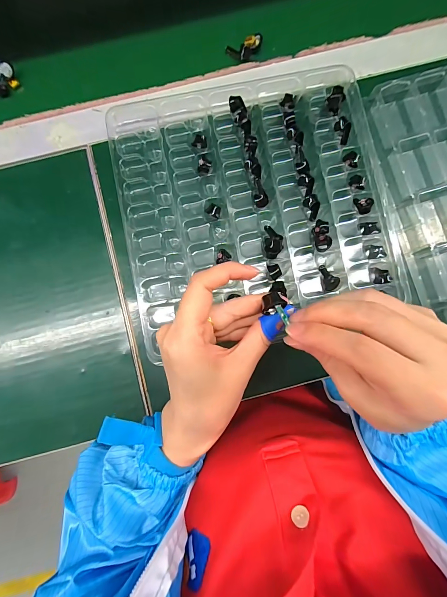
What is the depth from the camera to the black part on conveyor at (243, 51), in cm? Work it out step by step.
Edge pixels: (225, 53), (262, 36)
Actual span across the view ~ 4.6 cm
Span in the image = sqrt((262 - 225)**2 + (53 - 36)**2) = 41 px
Focal length ~ 290 px
Distance from the camera = focal length * actual span / span in the image = 290 * 4.6 / 41 = 32.5 cm
